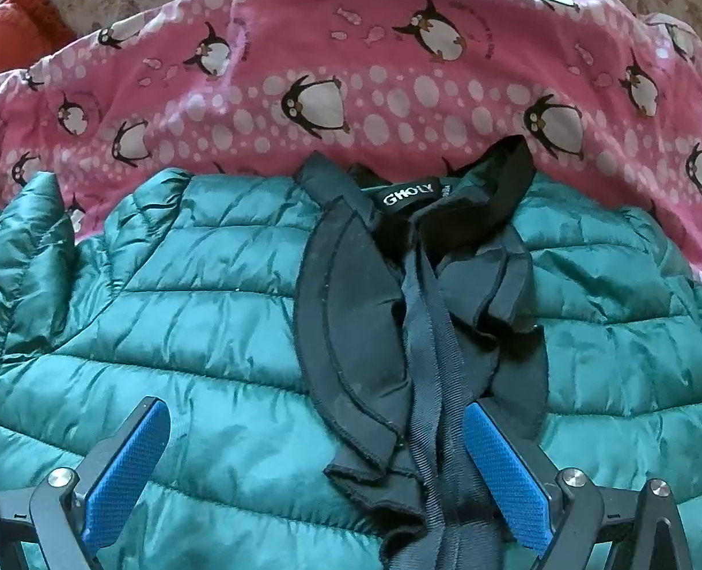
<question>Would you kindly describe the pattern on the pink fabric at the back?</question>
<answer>It has black and white penguins along with pale round spots.</answer>
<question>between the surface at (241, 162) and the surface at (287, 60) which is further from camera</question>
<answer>the surface at (241, 162)</answer>
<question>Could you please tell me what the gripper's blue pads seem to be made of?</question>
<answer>They seem to be made of a textured rubber or soft plastic.</answer>
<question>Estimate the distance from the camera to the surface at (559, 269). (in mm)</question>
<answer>178 mm</answer>
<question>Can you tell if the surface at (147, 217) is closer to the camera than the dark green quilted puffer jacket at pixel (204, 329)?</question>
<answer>no</answer>
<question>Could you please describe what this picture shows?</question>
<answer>A teal quilted jacket with dark ruffled trim at its front lies on a pink penguin-print fabric, with two blue-padded gripper fingers in the foreground.</answer>
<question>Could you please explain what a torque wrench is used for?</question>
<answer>It is used to tighten a bolt or nut to a specific torque.</answer>
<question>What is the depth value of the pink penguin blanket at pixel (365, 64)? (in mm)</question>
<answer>235 mm</answer>
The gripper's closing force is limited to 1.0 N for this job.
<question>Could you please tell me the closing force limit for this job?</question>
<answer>1.0 N</answer>
